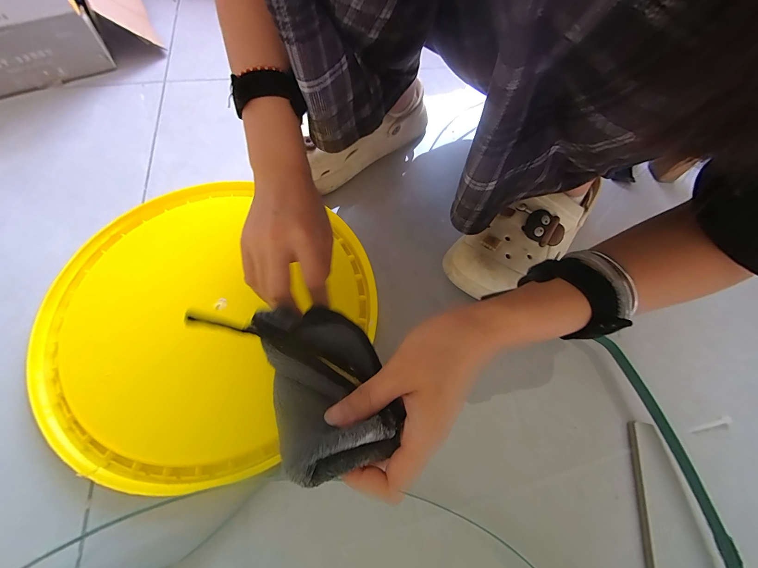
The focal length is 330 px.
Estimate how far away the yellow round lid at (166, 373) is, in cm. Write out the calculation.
Edges: (29, 337), (375, 337)
Actual span ≈ 37.1 cm
Span in pixels = 375 - 29 = 346 px
Depth = focal length · actual span / span in pixels = 330 · 37.1 / 346 = 35.4 cm
